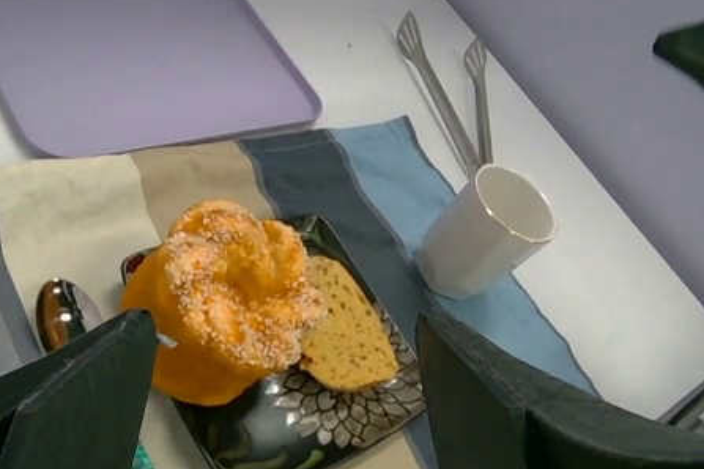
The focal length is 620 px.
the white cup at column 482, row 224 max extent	12.5 centimeters
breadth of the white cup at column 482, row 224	7.5 centimeters
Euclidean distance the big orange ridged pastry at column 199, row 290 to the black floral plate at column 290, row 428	13.7 centimeters
